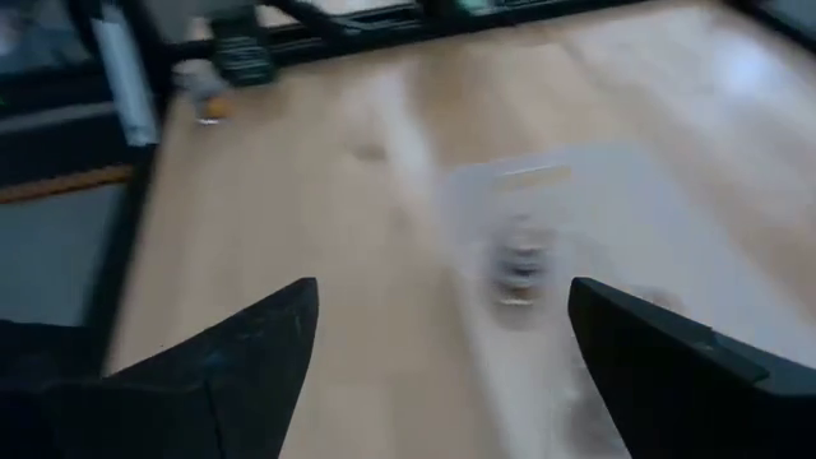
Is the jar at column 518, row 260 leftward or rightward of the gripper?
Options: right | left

right

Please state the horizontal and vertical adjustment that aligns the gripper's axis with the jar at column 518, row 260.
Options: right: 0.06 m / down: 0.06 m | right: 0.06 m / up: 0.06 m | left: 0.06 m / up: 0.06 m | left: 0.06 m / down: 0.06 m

right: 0.06 m / down: 0.06 m

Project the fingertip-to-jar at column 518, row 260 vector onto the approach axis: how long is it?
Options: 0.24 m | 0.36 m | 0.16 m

0.16 m

